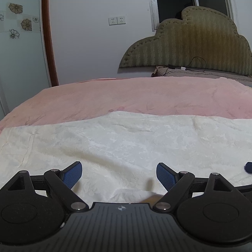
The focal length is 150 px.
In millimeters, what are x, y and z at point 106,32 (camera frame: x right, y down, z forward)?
(-204, -997, 1307)

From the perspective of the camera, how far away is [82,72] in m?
1.523

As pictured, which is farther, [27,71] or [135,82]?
[27,71]

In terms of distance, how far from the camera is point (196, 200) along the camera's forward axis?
0.197 feet

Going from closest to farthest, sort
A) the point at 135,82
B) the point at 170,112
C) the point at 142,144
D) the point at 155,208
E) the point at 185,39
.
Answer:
the point at 155,208, the point at 142,144, the point at 170,112, the point at 135,82, the point at 185,39

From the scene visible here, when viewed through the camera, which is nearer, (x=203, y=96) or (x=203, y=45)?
(x=203, y=96)

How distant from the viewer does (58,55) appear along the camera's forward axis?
4.612 feet

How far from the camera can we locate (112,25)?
1.267 m

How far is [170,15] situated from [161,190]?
1.772 meters

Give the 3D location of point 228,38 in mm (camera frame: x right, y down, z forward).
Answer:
(1256, -1083, 1189)

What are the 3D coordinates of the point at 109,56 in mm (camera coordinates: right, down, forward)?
(-179, -751, 1438)

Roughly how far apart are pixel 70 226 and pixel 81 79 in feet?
5.563

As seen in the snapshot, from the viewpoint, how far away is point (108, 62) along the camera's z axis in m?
1.469

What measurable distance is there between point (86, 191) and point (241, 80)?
1.657 metres

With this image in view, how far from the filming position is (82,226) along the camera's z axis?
4.6cm

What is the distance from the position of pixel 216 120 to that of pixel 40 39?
5.591 feet

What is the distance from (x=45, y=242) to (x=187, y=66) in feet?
5.611

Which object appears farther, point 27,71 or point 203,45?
point 203,45

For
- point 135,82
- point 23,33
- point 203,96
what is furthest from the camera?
point 23,33

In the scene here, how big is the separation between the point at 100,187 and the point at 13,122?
0.401 m

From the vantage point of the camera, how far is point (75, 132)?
27.4cm

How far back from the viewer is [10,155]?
223mm

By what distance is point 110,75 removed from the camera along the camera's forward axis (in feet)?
5.059
